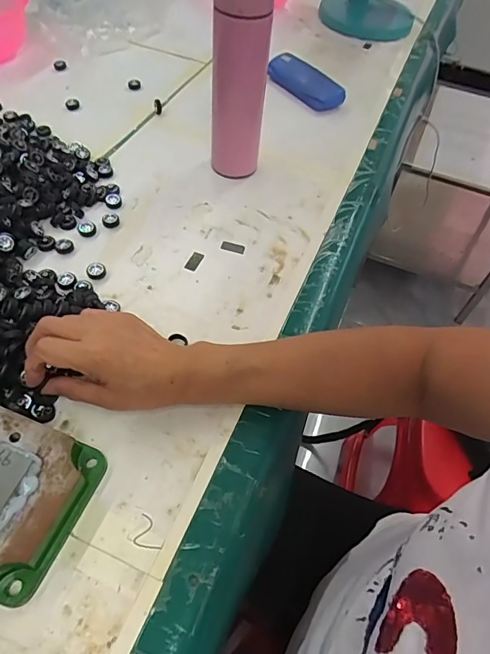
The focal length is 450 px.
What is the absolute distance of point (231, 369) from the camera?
382 mm

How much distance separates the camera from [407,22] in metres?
0.99

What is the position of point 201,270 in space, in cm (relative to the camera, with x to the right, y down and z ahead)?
(-4.9, -6.4, 51.2)

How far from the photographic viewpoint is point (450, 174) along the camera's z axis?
1.20m

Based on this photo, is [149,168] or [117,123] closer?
[149,168]

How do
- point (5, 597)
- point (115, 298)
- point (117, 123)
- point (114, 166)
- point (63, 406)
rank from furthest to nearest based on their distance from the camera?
1. point (117, 123)
2. point (114, 166)
3. point (115, 298)
4. point (63, 406)
5. point (5, 597)

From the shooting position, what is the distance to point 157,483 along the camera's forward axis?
0.37 meters

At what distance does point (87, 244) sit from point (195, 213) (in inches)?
5.38

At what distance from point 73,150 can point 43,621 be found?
537 mm

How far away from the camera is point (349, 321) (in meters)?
1.61

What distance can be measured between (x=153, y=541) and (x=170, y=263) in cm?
28.9

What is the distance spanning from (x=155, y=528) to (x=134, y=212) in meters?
0.37

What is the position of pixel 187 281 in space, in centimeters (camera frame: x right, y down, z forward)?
(-6.4, -5.1, 50.2)

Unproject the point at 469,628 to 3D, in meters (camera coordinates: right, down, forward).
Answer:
(0.106, 0.142, 0.213)

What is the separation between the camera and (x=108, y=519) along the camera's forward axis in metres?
0.35

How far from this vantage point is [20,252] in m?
0.49

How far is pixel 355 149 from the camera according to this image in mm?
677

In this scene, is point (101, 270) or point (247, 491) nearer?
point (247, 491)

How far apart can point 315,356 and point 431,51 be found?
94.0cm

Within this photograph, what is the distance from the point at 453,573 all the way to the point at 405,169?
1.20 metres

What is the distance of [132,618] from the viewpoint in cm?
31.5

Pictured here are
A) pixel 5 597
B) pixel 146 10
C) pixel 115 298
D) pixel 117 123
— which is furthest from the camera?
pixel 146 10
